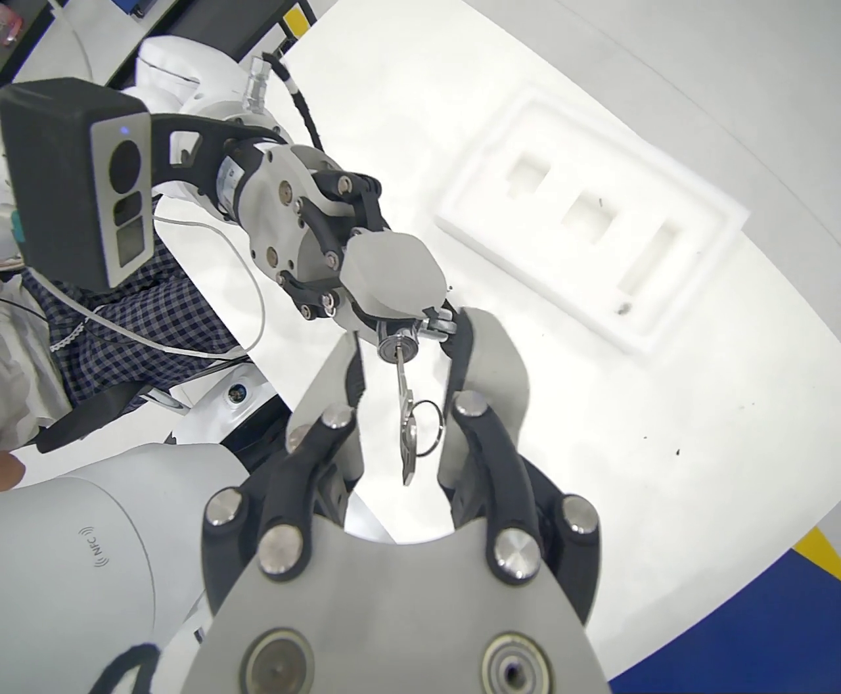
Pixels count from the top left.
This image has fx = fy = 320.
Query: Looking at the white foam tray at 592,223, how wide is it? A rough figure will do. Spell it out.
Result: two hundred twenty-three millimetres
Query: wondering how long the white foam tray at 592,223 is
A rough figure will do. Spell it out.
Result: three hundred twenty-three millimetres
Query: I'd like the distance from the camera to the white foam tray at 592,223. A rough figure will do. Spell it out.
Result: three hundred seventy-five millimetres
